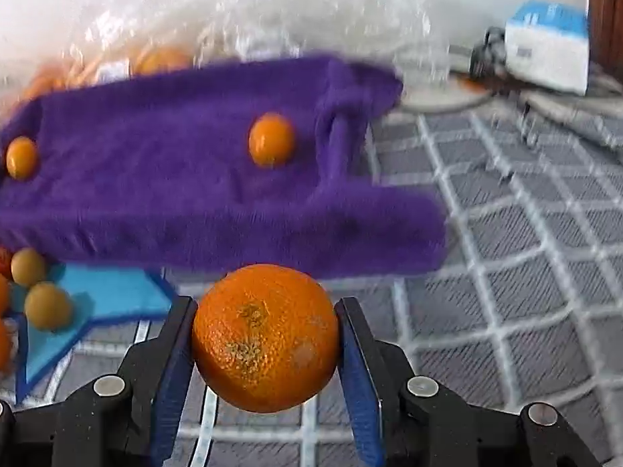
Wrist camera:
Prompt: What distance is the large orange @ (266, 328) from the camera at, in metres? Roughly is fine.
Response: 0.09 metres

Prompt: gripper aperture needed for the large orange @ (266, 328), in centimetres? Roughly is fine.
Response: 4 centimetres

